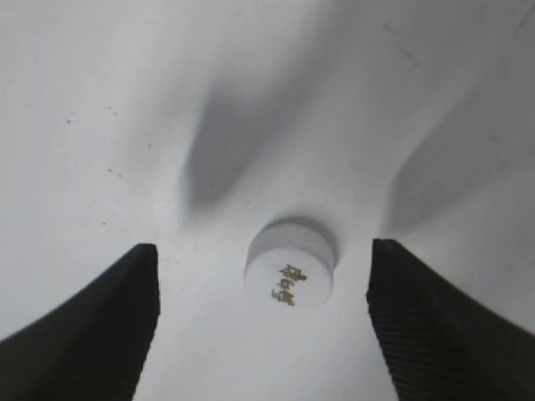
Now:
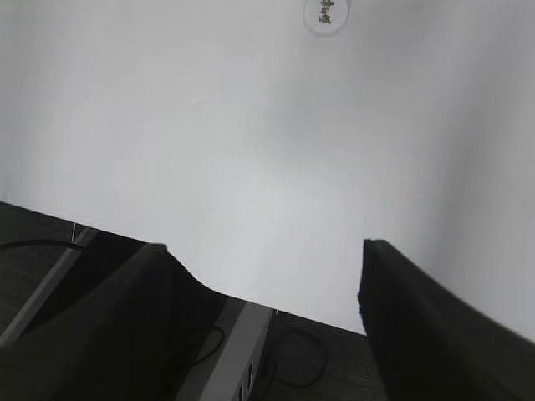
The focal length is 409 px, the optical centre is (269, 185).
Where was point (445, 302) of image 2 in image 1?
on the gripper
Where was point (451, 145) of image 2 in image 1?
out of view
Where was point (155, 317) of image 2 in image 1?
on the gripper
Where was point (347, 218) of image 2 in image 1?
out of view
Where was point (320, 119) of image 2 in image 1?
[245, 382]
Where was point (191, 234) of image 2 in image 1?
out of view
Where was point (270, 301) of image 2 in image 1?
out of view
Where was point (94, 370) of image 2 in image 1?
on the gripper
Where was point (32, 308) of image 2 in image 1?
out of view
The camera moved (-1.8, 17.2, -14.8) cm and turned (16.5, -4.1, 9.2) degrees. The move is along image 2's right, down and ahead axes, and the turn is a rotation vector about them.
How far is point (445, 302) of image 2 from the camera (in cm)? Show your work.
Match in image 1: it moves with the camera, so can't triangulate
Depth by eye ≈ 8.5 cm
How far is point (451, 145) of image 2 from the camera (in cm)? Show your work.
Match in image 1: out of view, so can't triangulate
Depth by eye ≈ 27.9 cm
